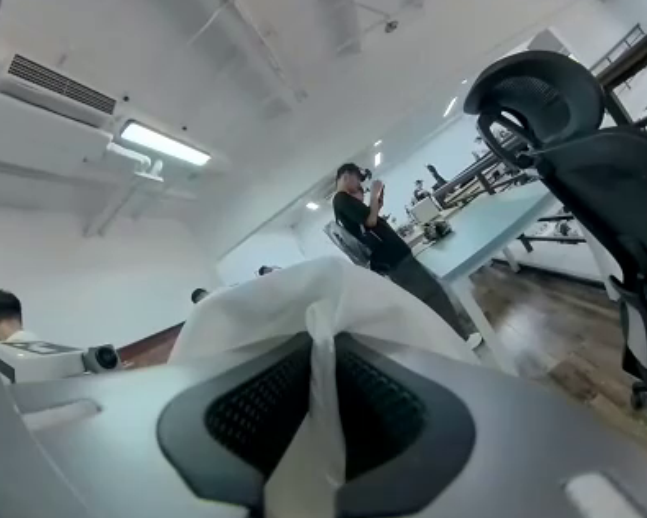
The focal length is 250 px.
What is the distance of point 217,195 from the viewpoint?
3.977 meters

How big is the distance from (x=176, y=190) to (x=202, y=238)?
106.3 cm

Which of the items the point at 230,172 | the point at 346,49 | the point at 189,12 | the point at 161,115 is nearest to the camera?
the point at 189,12

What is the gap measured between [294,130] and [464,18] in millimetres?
3661

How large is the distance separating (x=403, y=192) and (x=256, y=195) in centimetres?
466.6

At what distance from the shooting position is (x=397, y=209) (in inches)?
274.30

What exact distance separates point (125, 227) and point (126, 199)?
913 mm

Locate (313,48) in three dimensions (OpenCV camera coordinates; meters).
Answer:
(-0.148, -2.829, 2.618)

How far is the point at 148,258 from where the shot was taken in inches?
120.11

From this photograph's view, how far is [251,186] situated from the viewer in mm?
3874

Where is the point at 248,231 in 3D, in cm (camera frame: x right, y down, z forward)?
(-126.7, -43.4, 404.6)

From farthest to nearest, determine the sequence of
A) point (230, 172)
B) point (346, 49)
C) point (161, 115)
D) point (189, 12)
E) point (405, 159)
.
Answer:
point (405, 159) → point (230, 172) → point (346, 49) → point (161, 115) → point (189, 12)

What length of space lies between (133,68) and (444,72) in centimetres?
421.9

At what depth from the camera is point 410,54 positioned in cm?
301.7

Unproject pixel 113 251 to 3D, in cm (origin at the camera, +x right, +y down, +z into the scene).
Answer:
(-261.2, 0.1, 258.2)

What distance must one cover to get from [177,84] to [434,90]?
361.0cm

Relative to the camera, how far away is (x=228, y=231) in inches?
161.00

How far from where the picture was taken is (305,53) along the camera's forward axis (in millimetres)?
2637

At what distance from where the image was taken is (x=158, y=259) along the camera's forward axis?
10.513 feet

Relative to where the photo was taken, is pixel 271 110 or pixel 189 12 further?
pixel 271 110

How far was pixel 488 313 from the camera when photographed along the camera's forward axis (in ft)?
5.746

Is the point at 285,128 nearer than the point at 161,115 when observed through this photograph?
No
